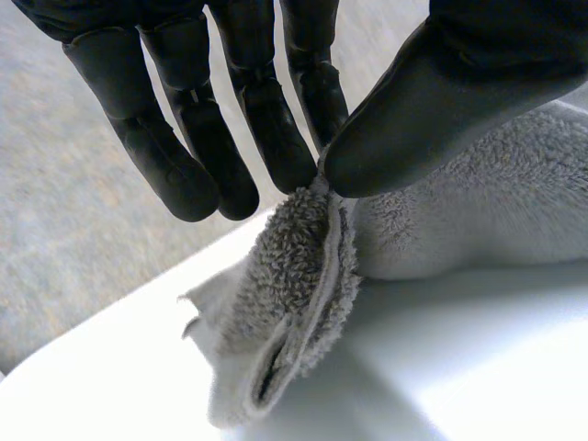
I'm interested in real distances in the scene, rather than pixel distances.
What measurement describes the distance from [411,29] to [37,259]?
74.5 centimetres

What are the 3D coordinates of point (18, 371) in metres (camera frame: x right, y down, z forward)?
(-0.374, 0.201, 0.484)

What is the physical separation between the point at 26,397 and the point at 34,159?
0.307 metres

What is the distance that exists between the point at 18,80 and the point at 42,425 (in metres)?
0.428

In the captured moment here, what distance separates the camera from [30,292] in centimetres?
51.8

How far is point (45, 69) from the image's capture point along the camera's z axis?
0.484 m

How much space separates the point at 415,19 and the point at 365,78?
0.159 meters

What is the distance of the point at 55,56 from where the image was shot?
1.596 feet

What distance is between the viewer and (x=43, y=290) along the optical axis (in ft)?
1.718

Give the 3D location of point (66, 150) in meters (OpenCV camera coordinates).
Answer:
(-0.324, -0.104, 0.508)

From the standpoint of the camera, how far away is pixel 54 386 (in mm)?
425

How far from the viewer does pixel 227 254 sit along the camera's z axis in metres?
0.548

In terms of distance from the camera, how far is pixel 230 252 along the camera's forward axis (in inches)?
21.81

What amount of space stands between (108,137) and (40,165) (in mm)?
98

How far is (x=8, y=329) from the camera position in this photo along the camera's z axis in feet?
1.688

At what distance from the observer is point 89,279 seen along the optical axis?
1.782 ft

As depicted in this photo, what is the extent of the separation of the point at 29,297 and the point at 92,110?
11.21 inches

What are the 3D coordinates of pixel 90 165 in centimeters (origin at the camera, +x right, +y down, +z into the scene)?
(-29.7, -8.4, 52.1)
